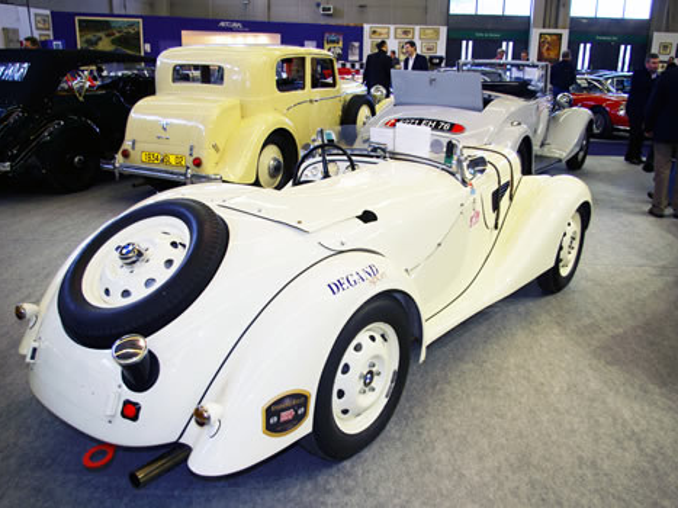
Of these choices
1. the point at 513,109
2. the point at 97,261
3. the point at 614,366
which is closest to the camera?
the point at 97,261

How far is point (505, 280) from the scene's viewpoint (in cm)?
305

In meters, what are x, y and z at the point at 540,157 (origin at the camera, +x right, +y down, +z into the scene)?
(2.59, -1.24, 7.08)

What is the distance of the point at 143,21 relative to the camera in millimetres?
16942

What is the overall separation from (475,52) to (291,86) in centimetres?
1766

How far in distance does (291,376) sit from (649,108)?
17.0ft

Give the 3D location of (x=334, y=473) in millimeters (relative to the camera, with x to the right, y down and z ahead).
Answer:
(-17, 843, 2094)

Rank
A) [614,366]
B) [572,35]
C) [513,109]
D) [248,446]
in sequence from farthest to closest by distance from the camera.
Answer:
1. [572,35]
2. [513,109]
3. [614,366]
4. [248,446]

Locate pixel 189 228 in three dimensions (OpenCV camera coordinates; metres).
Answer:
(-0.55, -0.09, 2.00)

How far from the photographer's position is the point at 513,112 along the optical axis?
19.7 ft

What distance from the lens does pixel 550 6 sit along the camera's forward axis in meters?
21.6

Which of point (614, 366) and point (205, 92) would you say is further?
point (205, 92)

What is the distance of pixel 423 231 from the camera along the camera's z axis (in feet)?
8.38

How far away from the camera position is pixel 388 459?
2169mm

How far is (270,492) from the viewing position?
78.8 inches

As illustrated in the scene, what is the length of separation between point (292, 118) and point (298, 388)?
539 cm

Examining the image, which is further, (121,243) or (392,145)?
(392,145)

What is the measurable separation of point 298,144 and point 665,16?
22.0 meters

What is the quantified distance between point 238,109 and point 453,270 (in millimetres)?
3965

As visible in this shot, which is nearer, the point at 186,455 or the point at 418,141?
the point at 186,455

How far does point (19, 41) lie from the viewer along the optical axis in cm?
1520

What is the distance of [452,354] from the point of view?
9.69 ft

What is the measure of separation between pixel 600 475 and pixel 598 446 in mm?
185
